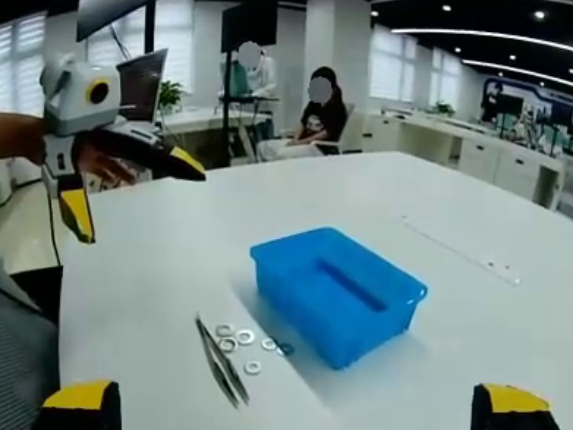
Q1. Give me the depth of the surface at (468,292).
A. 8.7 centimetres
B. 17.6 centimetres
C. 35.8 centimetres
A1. C

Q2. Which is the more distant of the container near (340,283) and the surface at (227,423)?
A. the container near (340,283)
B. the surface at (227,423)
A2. A

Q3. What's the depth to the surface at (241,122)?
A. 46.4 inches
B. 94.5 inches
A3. B

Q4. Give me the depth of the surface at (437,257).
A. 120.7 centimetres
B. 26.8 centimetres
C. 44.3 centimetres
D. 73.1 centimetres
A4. C

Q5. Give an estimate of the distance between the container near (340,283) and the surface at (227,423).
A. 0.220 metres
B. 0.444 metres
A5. A

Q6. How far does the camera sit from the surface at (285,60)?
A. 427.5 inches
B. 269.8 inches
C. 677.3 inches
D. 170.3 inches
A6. D

